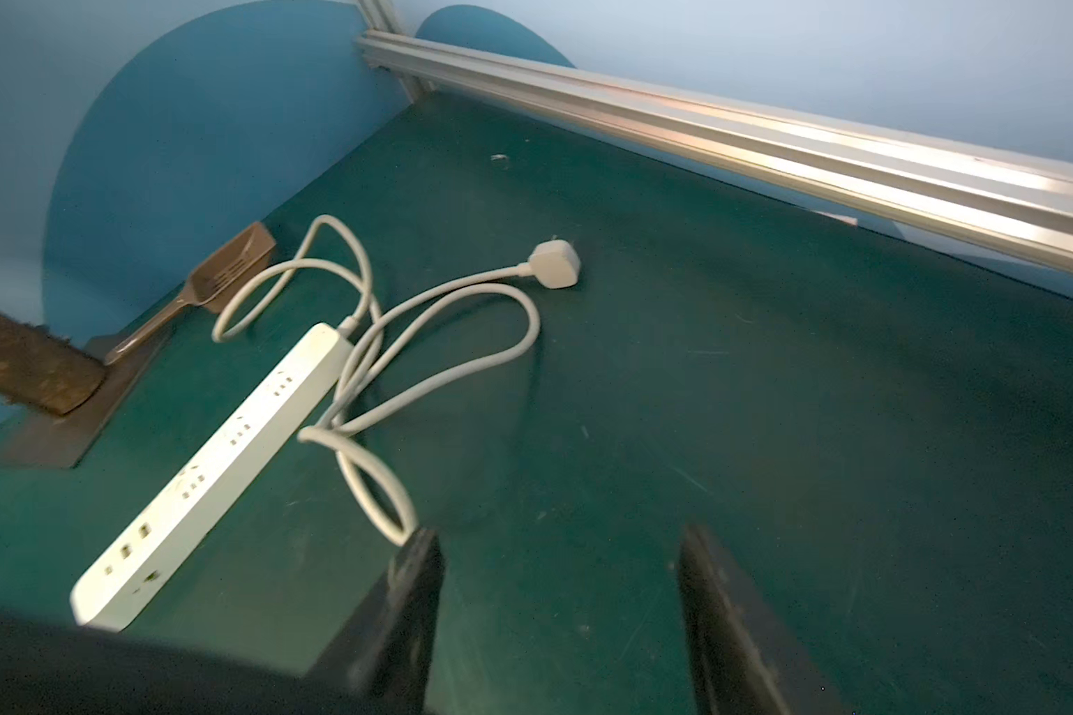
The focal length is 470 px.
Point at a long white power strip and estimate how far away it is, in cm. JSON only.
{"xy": [130, 572], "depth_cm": 31.8}
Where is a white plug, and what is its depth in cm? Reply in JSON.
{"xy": [553, 261], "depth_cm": 36.2}
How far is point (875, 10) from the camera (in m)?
0.25
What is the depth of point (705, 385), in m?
0.29
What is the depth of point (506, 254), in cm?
42.8
